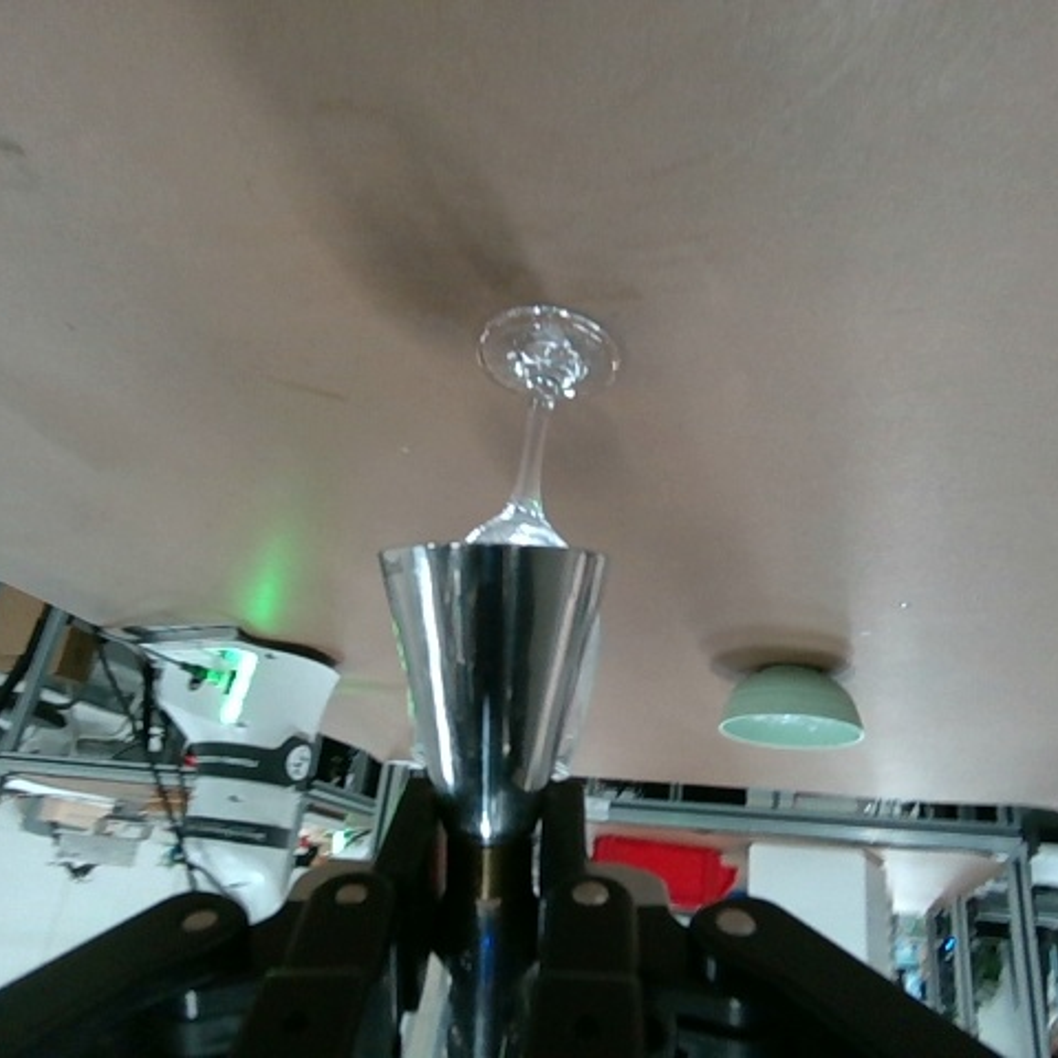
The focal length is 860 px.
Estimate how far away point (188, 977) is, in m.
0.103
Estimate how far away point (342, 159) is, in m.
0.316
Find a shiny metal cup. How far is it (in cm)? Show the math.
Location: (497, 618)
Edge pixels: (493, 545), (493, 843)
Size in pixels = 843 − 545 = 298 px
Real size ≈ 4.8 cm
Distance = focal length × real size / size in pixels = 860 × 4.8 / 298 = 13.9 cm
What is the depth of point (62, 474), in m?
0.596
